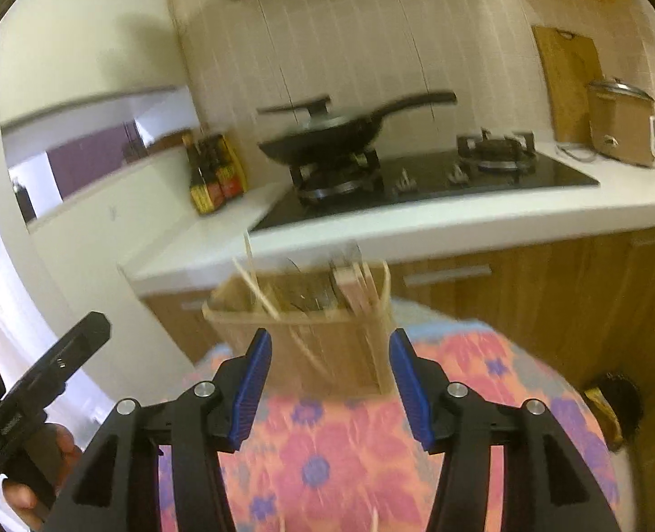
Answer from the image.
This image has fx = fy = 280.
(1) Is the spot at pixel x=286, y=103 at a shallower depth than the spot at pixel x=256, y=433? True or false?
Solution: false
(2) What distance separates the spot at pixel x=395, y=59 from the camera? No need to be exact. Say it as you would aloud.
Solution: twenty-seven inches
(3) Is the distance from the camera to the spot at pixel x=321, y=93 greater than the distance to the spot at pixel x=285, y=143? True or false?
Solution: true
